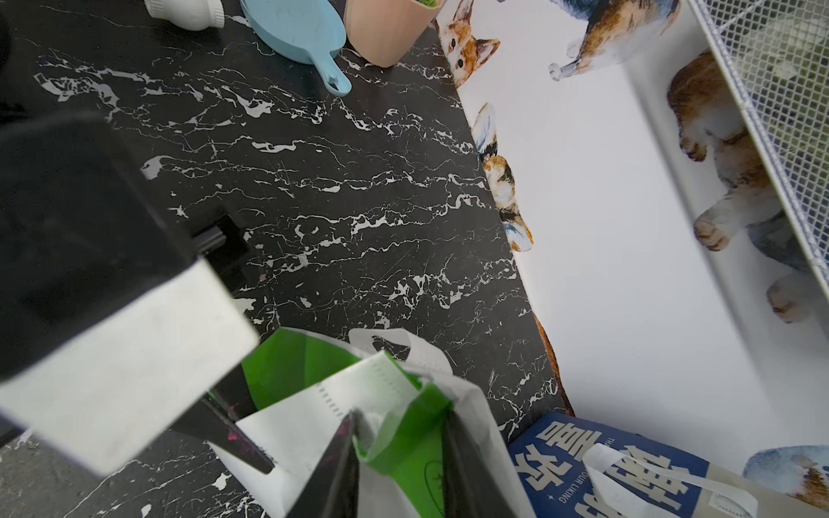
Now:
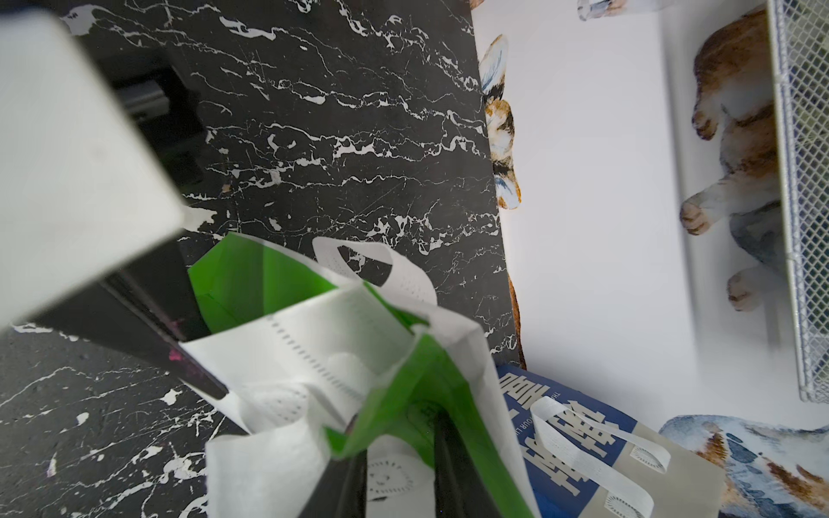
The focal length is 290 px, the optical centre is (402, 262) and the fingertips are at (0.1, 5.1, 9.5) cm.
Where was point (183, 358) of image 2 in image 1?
[238, 437]
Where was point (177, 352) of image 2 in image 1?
[234, 432]
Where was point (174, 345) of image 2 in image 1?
[231, 427]
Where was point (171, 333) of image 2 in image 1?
[229, 416]
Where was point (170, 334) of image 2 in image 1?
[228, 417]
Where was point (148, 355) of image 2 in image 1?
[213, 437]
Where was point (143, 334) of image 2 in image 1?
[209, 420]
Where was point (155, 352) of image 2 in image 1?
[218, 434]
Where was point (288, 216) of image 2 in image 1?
[316, 292]
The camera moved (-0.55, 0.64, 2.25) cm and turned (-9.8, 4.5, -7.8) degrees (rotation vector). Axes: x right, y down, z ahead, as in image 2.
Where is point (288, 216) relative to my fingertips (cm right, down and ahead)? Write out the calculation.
Same point in image 1: (316, 292)
Lens distortion: small, but non-square pixels can throw off triangulation
Depth by eye ≈ 30.3 cm
Right of the camera ≈ -12.0 cm
Down from the camera ≈ -4.5 cm
From the fingertips = (right, down, depth) − fingertips = (-12.0, -4.5, 30.3) − (0.1, 5.1, 9.5) = (-12.1, -9.6, 20.8) cm
Is that point where the fingertips would close? no
